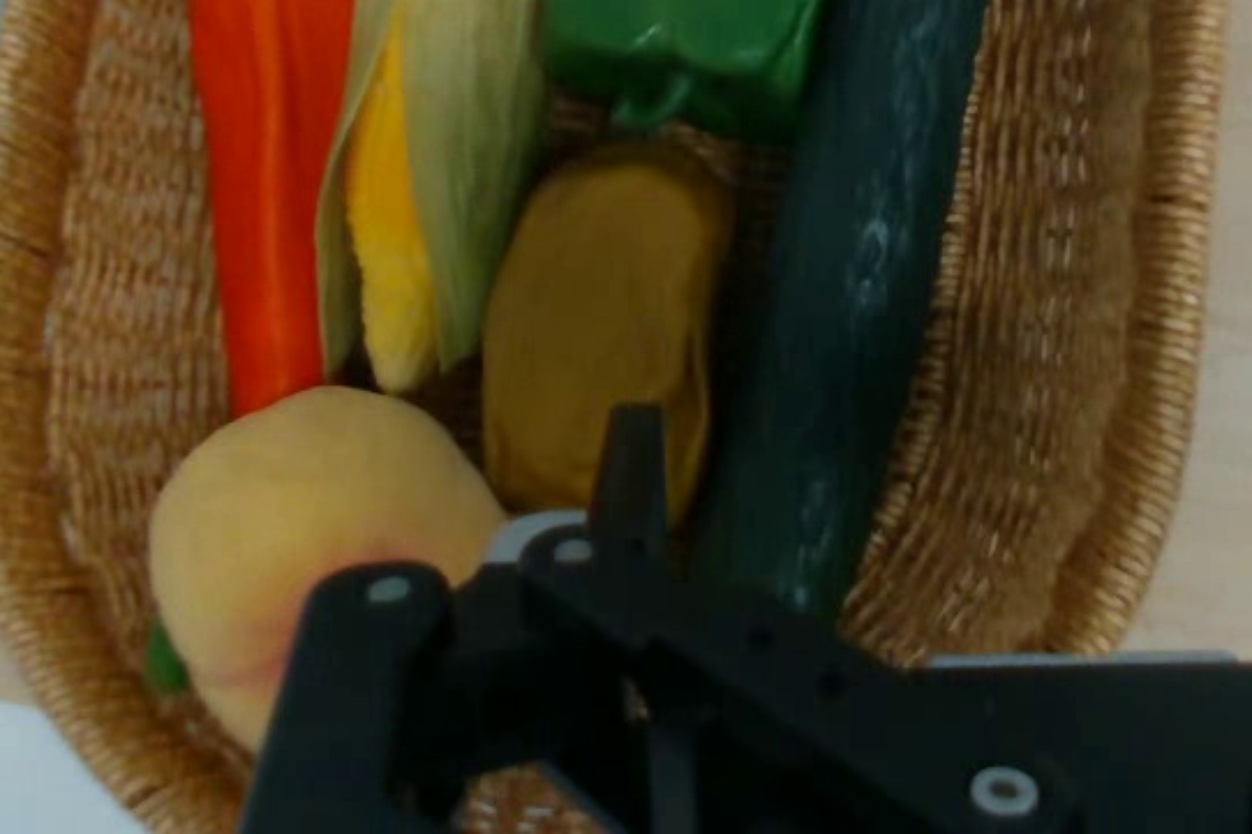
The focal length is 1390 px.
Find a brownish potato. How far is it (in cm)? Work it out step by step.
Location: (606, 315)
Endpoints: (487, 314), (710, 341)
Span in pixels = sqrt((710 - 487)**2 + (341 - 314)**2) = 225 px
Physical span ~ 5.2 cm
Depth = focal length * physical span / span in pixels = 1390 * 5.2 / 225 = 32.1 cm
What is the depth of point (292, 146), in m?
0.34
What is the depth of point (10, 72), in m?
0.31
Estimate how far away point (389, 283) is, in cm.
33.2
